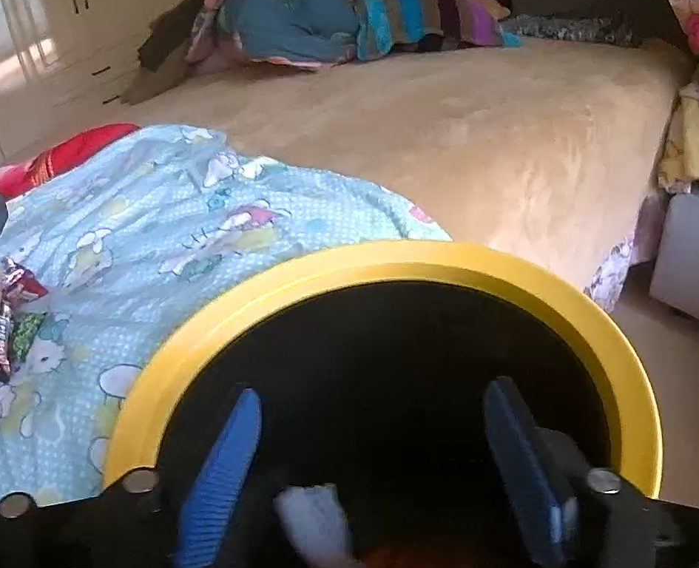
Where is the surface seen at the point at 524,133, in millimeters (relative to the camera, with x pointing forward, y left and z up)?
(501, -209, 182)

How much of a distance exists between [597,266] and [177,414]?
62.4 cm

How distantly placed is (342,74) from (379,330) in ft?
2.700

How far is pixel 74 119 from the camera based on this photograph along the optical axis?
2323mm

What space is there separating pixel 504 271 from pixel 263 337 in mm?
155

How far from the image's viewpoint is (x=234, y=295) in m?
0.285

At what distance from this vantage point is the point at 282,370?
28.6 centimetres

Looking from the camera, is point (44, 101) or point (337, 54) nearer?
point (337, 54)

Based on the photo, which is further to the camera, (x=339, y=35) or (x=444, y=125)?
(x=339, y=35)

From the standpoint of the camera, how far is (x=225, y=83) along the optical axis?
3.970 ft

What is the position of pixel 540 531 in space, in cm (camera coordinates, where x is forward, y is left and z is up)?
(6.6, -3.3, -4.3)

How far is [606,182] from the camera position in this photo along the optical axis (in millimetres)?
565

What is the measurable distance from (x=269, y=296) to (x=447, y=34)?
0.938 m

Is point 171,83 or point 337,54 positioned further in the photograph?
point 171,83

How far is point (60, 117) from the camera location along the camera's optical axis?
7.416 feet

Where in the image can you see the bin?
[626,352]

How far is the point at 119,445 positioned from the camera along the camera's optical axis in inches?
7.96

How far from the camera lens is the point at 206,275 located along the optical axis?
0.334 metres
